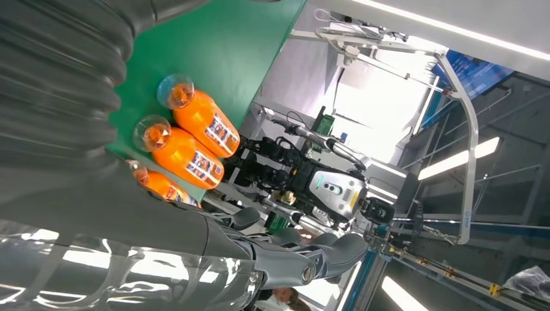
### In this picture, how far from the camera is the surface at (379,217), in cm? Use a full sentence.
The range from the camera to the surface at (379,217) is 159 centimetres.

